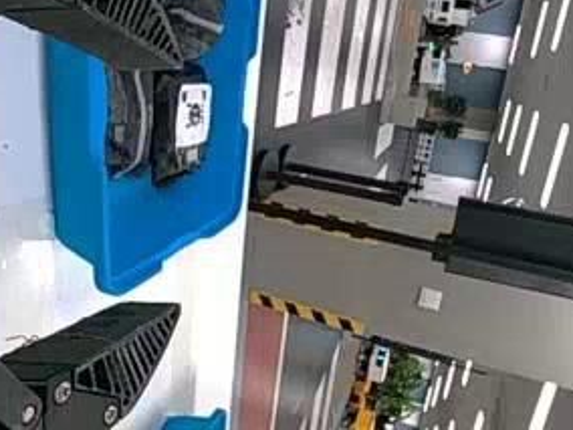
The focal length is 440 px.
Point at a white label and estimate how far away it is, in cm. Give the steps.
Location: (196, 91)
Endpoints: (191, 147), (196, 84)
Apparent size = √((196 − 191)² + (147 − 84)²) = 63 px
Actual size ≈ 6.7 cm
Distance from the camera = focal length × actual size / apparent size = 440 × 6.7 / 63 = 46.8 cm
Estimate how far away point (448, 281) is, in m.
2.589
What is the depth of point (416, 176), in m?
11.288
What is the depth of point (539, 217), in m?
1.763
